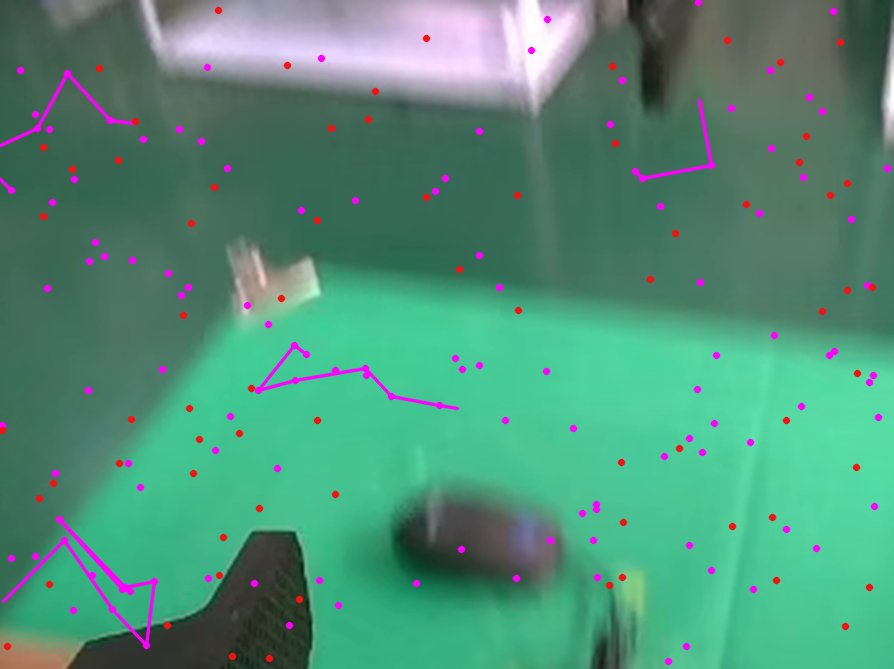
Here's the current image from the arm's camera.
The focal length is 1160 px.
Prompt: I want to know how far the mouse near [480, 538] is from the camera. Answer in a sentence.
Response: The depth of the mouse near [480, 538] is 26.4 inches.

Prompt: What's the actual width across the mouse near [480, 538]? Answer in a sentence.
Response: In reality, the mouse near [480, 538] is 2.0 inches wide.

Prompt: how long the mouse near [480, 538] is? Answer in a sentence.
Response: Lengthwise, the mouse near [480, 538] comes in at around 4.1 inches.

